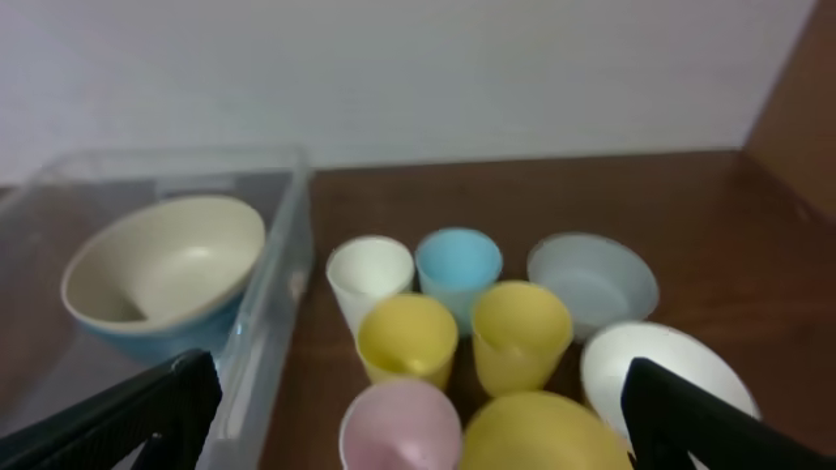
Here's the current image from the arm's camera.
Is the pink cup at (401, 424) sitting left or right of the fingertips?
left
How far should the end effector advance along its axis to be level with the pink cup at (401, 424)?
about 0.155 metres
